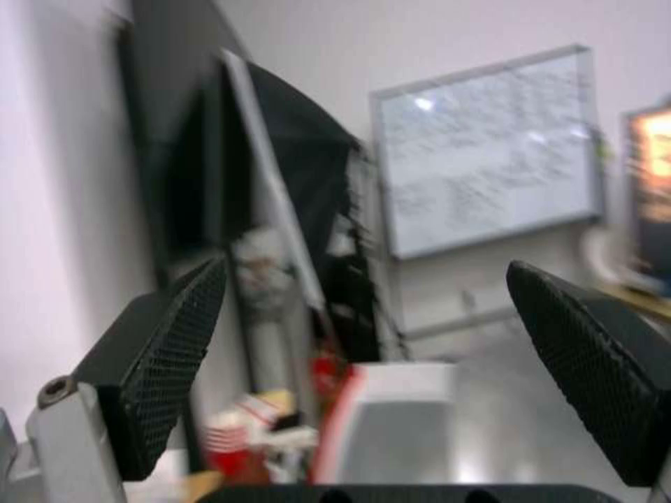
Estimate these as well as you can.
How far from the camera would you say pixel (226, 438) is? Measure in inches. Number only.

24.0

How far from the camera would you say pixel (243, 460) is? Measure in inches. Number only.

22.3

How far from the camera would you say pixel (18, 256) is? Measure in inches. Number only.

25.7

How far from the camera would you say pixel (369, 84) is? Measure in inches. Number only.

89.7

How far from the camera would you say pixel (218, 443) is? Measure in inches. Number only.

23.6

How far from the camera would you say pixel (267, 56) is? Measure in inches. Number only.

89.9

